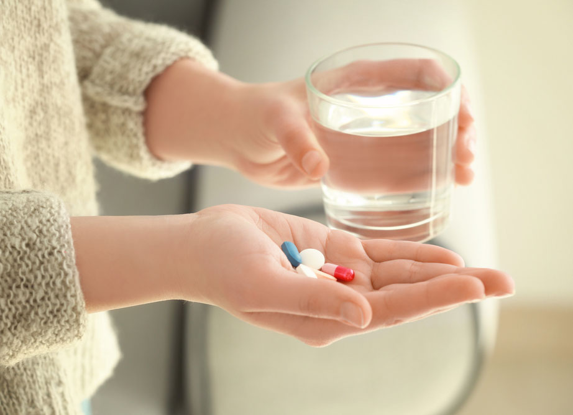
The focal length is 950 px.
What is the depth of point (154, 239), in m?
0.44
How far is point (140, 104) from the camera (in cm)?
58.1
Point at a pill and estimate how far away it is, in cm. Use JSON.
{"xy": [339, 272], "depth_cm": 44.2}
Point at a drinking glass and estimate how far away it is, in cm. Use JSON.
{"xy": [386, 138], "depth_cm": 47.8}
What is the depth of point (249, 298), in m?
0.40
